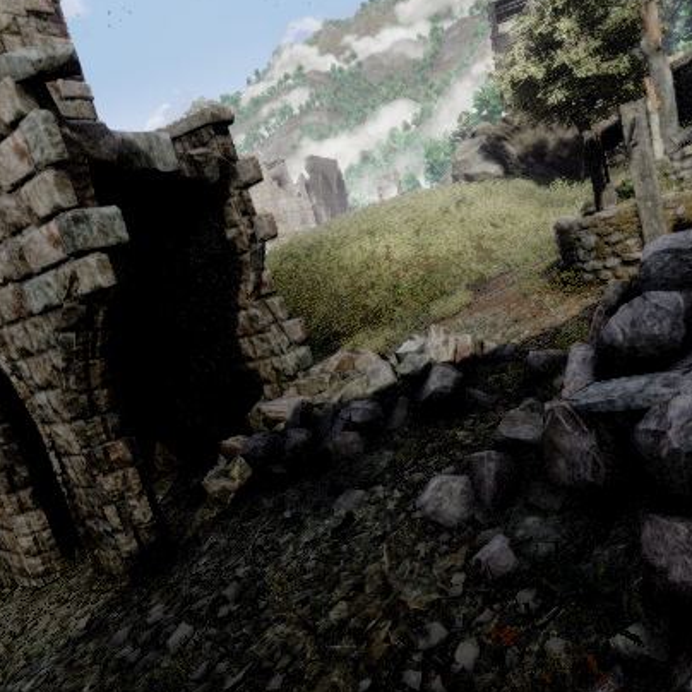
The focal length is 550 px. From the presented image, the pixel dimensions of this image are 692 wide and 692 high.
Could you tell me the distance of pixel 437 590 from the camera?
12.2 feet

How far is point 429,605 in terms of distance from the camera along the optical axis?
3.63 metres

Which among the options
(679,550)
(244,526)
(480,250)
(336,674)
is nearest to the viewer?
(679,550)

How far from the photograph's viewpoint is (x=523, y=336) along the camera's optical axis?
7.29 metres

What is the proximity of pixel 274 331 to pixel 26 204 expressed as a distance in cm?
398

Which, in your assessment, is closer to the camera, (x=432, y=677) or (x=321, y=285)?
(x=432, y=677)

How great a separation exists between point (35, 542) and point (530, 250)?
1099 cm

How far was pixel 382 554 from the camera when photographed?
14.3 ft

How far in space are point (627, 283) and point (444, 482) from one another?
243 cm

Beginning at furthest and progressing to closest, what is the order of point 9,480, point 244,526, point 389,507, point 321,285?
point 321,285
point 9,480
point 244,526
point 389,507

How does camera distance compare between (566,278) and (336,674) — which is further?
(566,278)

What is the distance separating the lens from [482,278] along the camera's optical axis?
12655 mm

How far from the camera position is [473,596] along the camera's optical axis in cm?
352

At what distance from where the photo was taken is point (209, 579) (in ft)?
17.5

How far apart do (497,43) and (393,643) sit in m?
43.6

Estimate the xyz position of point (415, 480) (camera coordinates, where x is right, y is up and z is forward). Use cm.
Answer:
(65, -126, 514)

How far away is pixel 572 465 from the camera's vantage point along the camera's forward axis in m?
3.62

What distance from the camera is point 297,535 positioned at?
534 cm

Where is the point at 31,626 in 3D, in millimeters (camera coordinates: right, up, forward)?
(-3772, -3362, 6565)

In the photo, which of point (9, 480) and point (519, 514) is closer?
point (519, 514)

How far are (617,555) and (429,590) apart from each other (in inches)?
49.3

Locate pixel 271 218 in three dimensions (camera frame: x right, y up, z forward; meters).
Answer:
(-1.13, 1.94, 8.31)

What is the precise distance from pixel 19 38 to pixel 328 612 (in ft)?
39.8
